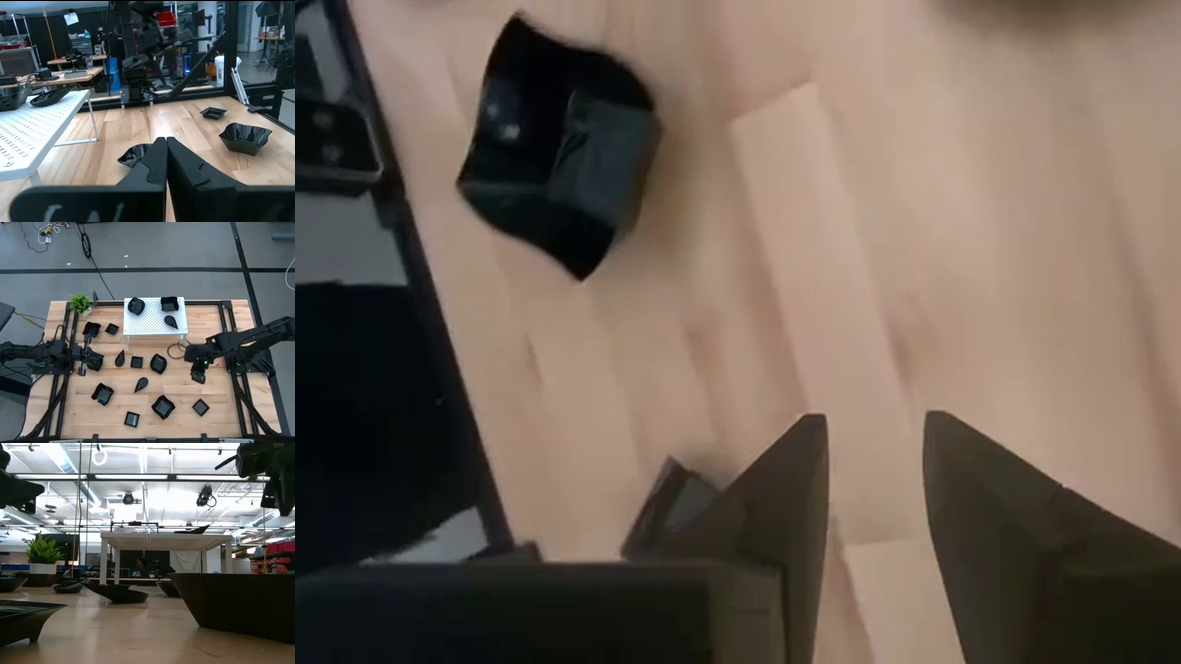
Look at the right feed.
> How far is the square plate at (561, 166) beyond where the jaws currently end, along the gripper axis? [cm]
Around 16.2 centimetres
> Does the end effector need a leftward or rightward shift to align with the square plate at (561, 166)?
Left
